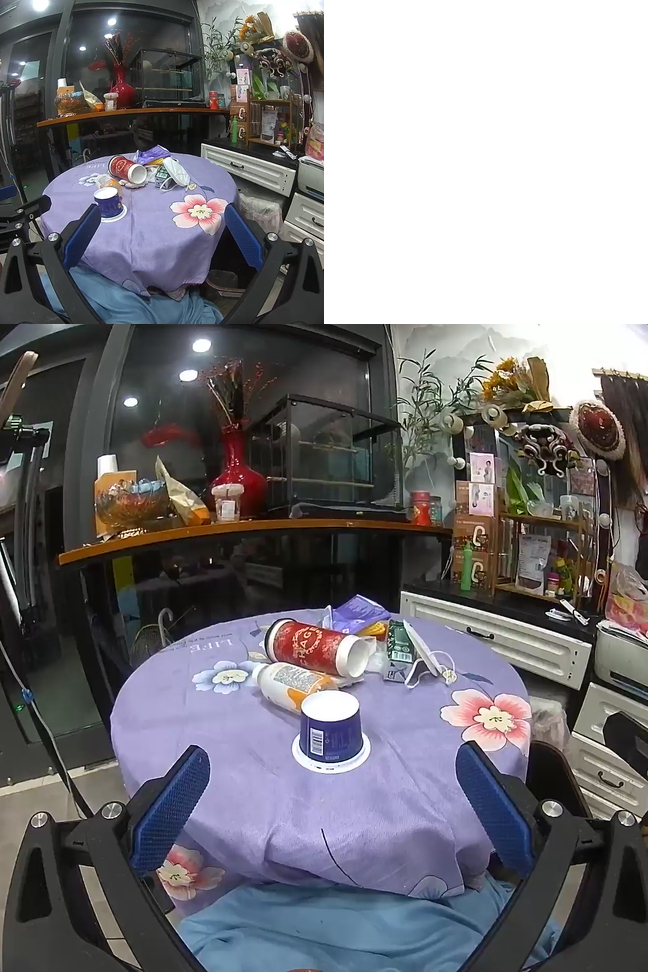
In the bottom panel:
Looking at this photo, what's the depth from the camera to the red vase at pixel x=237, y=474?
approximately 100.9 cm
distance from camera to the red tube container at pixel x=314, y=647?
approximately 47.4 cm
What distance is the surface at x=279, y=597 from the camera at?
approximately 211.5 cm
